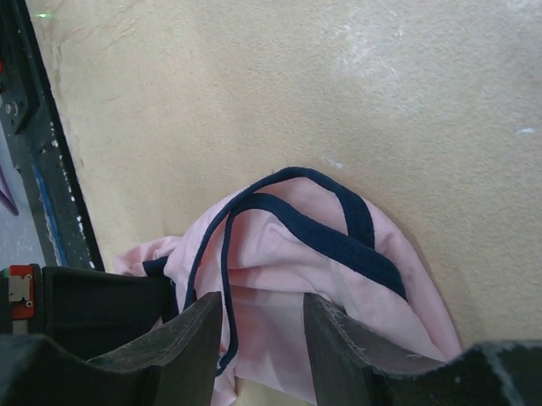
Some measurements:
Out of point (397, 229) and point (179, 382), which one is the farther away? point (397, 229)
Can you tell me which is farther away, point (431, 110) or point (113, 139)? point (113, 139)
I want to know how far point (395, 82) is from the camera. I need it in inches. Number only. 4.6
